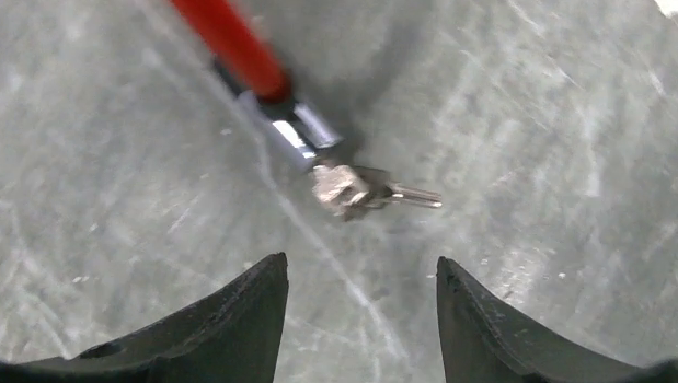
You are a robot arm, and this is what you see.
> Camera distance of the spot at [228, 314]?
1) 14.7 cm 2) 9.7 cm 3) 22.4 cm 4) 34.1 cm
2
> I need the actual distance from the spot at [277, 219] to the spot at [432, 246], not the on-screen one.
1) 10.3 cm 2) 7.2 cm
2
> What's the straight distance from the spot at [156, 55] over to the spot at [436, 76]?
1) 31.3 cm 2) 19.9 cm 3) 12.7 cm
3
> Measure the straight-line distance from the spot at [286, 25] to the spot at [228, 314].
1) 15.4 cm 2) 72.0 cm 3) 33.3 cm 4) 155.7 cm
1
> Where along the depth axis is the spot at [286, 25], counting from the camera?
1) 21.5 cm 2) 43.0 cm 3) 10.8 cm
1
> Depth to the spot at [432, 246], please.
1) 21.2 cm 2) 42.6 cm 3) 14.9 cm 4) 30.0 cm
1
